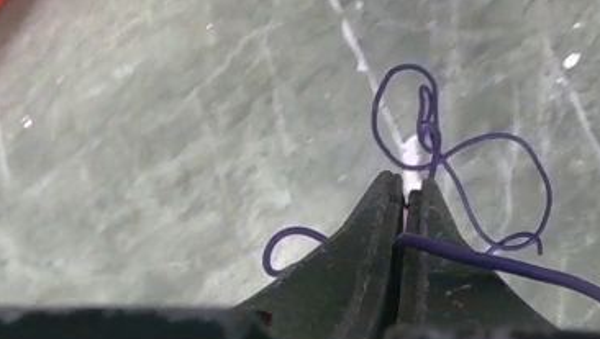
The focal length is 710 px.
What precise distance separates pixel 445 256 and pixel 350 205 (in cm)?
20.7

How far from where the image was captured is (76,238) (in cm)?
30.2

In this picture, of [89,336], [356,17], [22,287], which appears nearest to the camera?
[89,336]

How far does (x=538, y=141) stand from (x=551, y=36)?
47 millimetres

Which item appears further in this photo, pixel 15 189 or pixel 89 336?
pixel 15 189

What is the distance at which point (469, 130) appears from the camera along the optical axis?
29.9cm

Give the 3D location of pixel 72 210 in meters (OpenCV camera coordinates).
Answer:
(-0.086, 0.015, 0.299)

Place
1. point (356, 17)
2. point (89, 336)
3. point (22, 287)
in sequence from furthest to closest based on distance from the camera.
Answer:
point (22, 287) > point (356, 17) > point (89, 336)

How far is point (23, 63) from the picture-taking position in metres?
0.285

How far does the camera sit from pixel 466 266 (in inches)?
3.69

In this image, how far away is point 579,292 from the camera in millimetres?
319

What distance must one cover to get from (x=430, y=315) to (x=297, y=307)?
0.015 m

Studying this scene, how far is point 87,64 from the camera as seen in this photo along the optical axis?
28.6 cm

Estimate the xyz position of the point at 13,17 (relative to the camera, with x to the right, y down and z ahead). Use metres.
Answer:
(-0.103, -0.057, 0.281)

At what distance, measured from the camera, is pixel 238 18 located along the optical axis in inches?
11.18

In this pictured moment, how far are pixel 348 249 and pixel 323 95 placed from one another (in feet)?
0.641

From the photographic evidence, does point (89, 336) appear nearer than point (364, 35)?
Yes

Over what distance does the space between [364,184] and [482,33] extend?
0.081m

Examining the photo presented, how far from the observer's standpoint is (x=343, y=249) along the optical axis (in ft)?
0.335

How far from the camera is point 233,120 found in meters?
0.293

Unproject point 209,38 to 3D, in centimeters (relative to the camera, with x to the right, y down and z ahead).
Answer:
(-3.4, -5.2, 28.5)

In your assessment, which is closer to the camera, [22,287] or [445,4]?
[445,4]

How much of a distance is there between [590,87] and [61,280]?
0.234 meters
